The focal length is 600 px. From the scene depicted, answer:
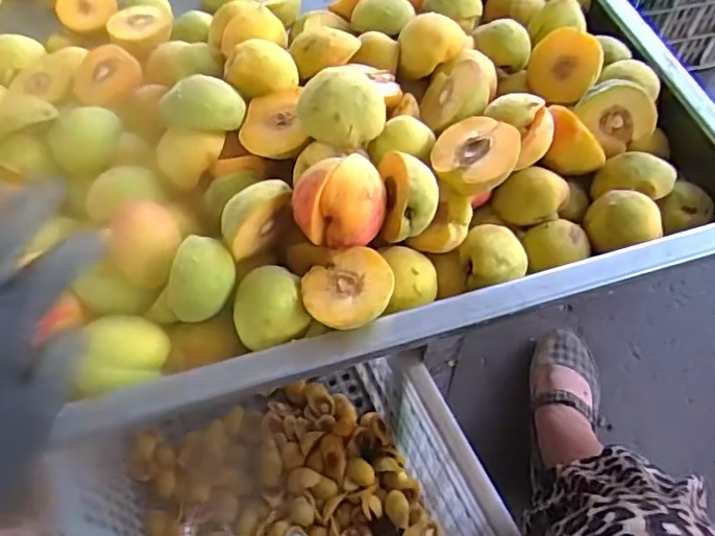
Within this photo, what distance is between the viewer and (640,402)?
0.905m

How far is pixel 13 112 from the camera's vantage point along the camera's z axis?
0.476 metres

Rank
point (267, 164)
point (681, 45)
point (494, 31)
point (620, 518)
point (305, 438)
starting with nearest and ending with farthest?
point (620, 518)
point (267, 164)
point (494, 31)
point (305, 438)
point (681, 45)

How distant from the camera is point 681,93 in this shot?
51.1 centimetres

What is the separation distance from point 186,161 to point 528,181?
0.845ft

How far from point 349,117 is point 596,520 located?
1.027 feet

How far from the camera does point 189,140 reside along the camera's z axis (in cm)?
45.2

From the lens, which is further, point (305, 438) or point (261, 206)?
point (305, 438)

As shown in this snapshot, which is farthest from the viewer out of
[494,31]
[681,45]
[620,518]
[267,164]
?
[681,45]

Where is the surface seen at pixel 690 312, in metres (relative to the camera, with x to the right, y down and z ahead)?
(0.529, 0.070, 0.949)

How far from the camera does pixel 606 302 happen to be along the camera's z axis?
0.963m

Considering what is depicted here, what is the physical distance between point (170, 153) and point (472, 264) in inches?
9.51

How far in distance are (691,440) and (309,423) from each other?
0.549 metres

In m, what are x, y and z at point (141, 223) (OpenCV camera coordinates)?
(-0.144, -0.029, 0.396)

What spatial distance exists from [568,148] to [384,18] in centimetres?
21.2

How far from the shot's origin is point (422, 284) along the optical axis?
41.2 centimetres

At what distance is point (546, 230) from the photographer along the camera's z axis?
1.480 feet

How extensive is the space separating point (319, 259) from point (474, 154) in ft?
0.436

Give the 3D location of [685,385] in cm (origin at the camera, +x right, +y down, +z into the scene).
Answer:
(48.5, 17.3, 88.4)

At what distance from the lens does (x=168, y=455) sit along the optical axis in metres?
0.774

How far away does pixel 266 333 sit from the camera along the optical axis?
15.42 inches

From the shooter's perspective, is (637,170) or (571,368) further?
(571,368)

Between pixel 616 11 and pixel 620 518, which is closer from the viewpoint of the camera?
pixel 620 518
